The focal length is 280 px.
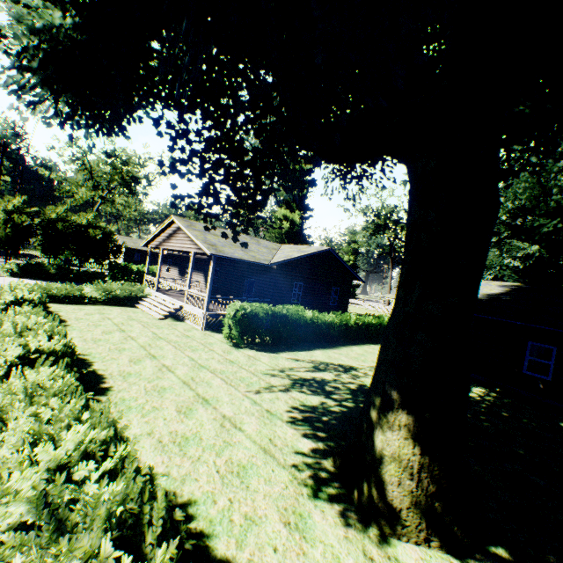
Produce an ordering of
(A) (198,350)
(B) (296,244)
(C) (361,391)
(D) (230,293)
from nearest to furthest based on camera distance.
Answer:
(C) (361,391) → (A) (198,350) → (D) (230,293) → (B) (296,244)

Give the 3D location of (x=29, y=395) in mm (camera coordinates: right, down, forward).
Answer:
(-4809, 2174, 5371)

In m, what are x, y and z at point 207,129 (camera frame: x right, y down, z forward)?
(-2.20, -4.50, 8.34)

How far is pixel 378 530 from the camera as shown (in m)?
4.73

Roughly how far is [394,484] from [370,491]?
484mm

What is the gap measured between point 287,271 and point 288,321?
534 centimetres

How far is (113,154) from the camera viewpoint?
37.8 metres

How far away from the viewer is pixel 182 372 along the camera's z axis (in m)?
9.95

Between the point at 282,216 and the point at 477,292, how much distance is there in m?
32.1

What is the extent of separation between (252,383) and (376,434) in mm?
5742

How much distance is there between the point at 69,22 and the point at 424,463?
9.22 metres

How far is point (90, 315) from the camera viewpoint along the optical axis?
15789 mm

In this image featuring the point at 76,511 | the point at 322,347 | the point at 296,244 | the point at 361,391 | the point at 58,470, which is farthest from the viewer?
the point at 296,244

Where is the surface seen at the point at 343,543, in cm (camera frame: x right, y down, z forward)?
(97, 409, 439)

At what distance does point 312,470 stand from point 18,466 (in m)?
4.93

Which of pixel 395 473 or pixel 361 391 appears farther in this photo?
pixel 361 391

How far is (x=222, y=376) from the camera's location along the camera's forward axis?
10133 millimetres

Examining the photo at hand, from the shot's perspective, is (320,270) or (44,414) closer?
(44,414)

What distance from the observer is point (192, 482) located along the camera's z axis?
511cm

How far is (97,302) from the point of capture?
1925 centimetres

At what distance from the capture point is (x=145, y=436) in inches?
243

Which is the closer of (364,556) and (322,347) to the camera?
(364,556)

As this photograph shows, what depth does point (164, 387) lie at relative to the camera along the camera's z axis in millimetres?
8602
